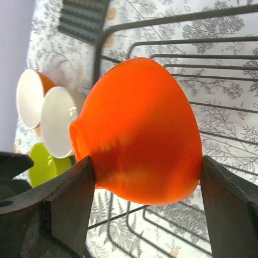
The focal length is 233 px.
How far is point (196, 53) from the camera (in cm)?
28.6
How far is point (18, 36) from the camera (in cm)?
58.3
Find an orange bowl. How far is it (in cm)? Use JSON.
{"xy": [140, 129], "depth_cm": 12.7}
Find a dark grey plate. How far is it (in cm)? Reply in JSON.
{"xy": [83, 18], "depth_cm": 41.0}
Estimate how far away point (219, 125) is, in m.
0.27
